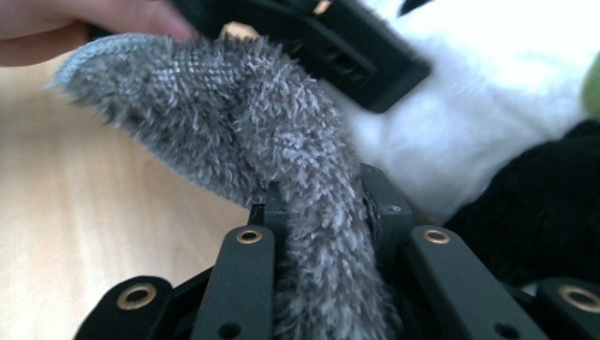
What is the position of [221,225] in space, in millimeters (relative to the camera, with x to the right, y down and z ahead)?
(-41, 30, 163)

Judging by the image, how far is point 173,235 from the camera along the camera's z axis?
0.529 ft

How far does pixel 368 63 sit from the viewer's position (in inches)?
3.48

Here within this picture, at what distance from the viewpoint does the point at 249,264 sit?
63mm

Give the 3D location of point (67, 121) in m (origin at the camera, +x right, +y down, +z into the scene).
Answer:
(-0.155, -0.032, 0.203)

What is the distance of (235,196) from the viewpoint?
11.2 cm

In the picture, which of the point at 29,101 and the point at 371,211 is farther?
the point at 29,101

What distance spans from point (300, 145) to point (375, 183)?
0.024 m

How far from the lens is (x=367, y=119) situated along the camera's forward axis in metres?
0.107

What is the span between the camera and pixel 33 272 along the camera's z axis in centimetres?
15.5

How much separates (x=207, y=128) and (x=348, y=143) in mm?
46

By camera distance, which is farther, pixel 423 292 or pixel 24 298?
pixel 24 298

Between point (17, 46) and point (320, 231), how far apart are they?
13.3cm

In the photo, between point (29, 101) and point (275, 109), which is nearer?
point (275, 109)

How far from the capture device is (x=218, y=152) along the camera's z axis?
105mm

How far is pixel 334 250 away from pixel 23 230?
0.186 metres

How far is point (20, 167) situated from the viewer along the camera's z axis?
187 millimetres

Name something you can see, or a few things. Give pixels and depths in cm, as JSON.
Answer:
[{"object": "fuzzy grey cloth", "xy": [282, 156], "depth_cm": 8.7}]
